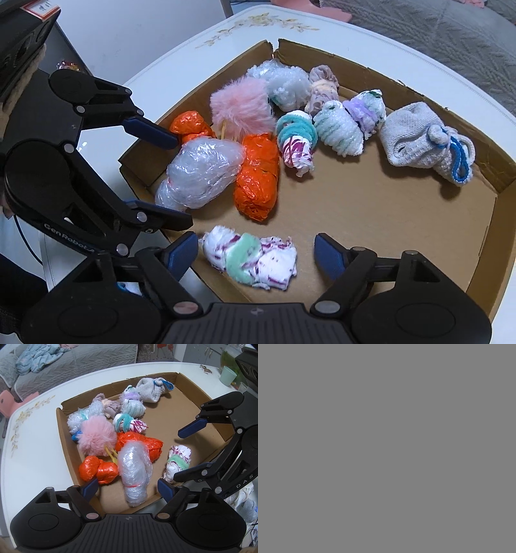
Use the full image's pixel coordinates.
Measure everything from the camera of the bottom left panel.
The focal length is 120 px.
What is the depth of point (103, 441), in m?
0.168
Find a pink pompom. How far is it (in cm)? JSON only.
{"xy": [97, 435], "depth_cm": 16.6}
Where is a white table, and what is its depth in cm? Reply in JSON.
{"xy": [32, 448], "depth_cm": 21.4}
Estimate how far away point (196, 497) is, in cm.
7.9
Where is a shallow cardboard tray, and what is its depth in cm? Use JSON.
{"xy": [185, 411], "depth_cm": 25.4}
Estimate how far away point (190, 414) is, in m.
0.252
